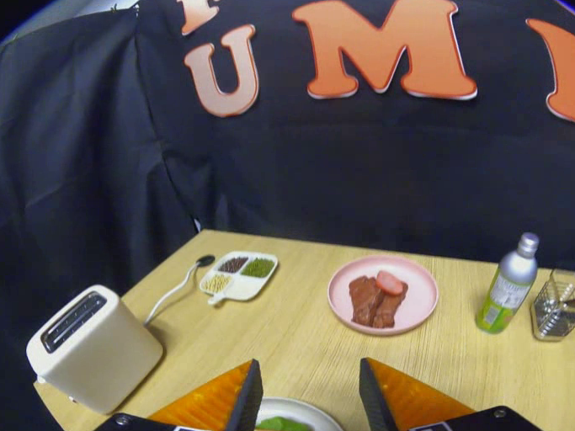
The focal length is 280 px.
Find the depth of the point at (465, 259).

The depth of the point at (465, 259) is 55.1 centimetres.

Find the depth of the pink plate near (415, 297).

The depth of the pink plate near (415, 297) is 42.5 centimetres.

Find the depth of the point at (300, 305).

The depth of the point at (300, 305) is 47.4 centimetres.

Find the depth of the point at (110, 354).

The depth of the point at (110, 354) is 29.1 centimetres.

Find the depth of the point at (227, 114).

The depth of the point at (227, 114) is 74.3 centimetres.

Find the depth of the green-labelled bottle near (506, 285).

The depth of the green-labelled bottle near (506, 285) is 26.5 centimetres.

